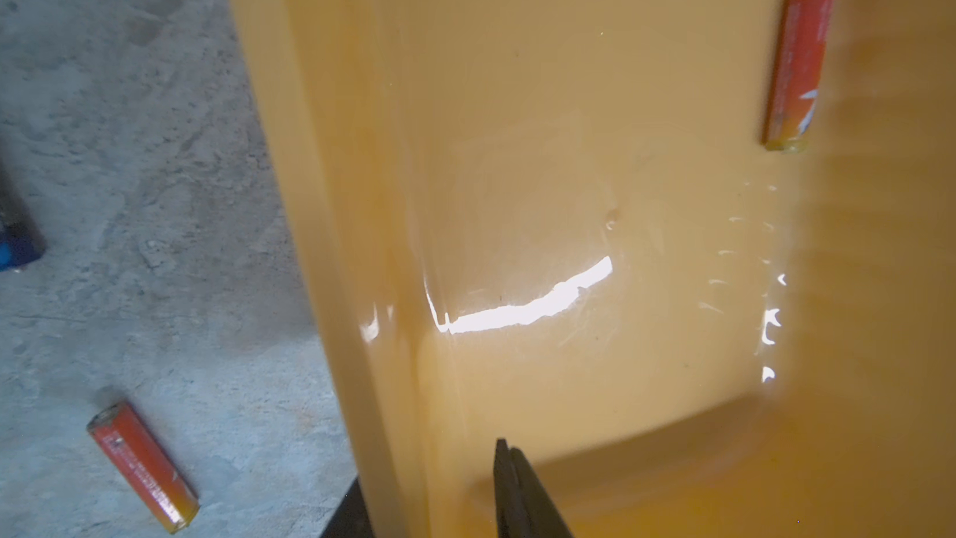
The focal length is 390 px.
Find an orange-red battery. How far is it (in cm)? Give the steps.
Pixel: (115, 428)
Endpoints: (103, 411), (189, 522)
Size in pixels = √((189 - 103)² + (522 - 411)²) = 140 px
Physical size ≈ 4.5 cm
Depth = focal length · physical size / size in pixels = 390 · 4.5 / 140 = 12.5 cm
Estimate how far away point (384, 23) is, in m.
0.10
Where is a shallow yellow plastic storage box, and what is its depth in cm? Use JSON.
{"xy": [729, 324], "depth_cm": 14.3}
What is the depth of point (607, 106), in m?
0.11
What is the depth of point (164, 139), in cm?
10.0
